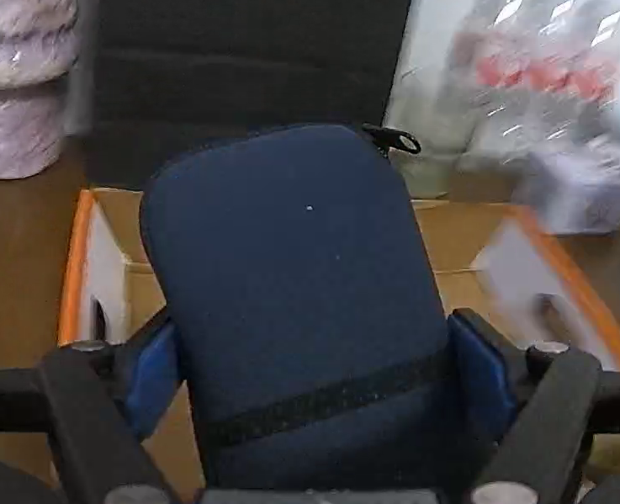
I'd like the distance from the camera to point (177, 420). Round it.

35 centimeters

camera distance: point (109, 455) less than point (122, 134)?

Yes

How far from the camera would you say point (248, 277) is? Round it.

11 centimeters

